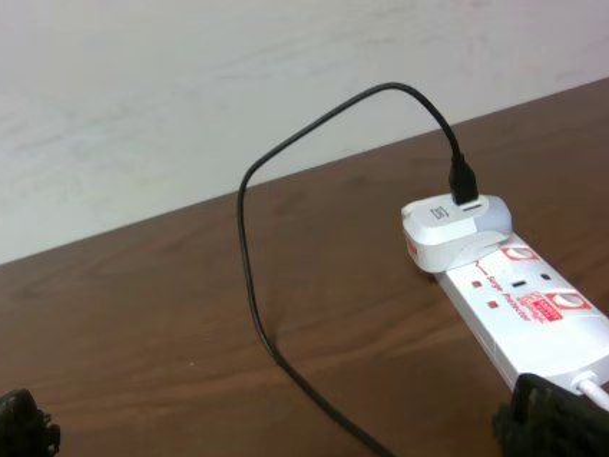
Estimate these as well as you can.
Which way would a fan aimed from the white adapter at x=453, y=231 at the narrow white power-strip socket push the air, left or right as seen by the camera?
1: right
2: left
1
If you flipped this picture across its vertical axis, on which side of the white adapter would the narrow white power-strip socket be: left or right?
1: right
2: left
2
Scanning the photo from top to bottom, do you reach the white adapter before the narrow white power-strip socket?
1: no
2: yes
2
